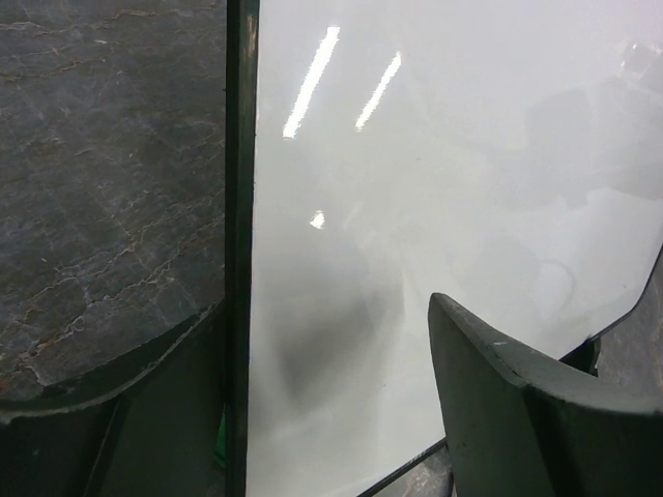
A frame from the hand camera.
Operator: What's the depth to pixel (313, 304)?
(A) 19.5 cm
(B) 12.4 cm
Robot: B
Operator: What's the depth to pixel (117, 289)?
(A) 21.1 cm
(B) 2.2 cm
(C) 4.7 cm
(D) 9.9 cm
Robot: A
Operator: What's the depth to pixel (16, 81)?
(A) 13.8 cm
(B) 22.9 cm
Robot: B
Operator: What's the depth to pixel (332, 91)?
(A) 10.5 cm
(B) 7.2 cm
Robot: A
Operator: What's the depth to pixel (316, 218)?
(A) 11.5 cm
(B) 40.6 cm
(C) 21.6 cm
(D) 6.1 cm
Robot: A
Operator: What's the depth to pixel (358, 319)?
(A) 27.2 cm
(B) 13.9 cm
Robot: B
